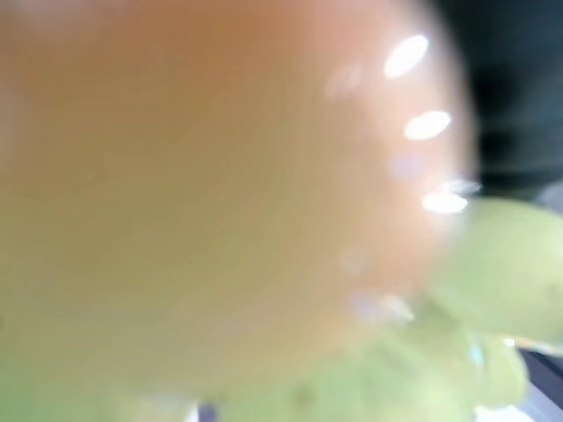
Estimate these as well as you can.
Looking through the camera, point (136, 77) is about 7.6 cm away.
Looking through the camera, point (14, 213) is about 7.6 cm away.
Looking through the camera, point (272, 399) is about 9.1 cm away.
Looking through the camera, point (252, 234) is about 9.2 cm away.
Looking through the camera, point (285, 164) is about 9.0 cm away.
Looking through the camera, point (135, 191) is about 8.2 cm away.
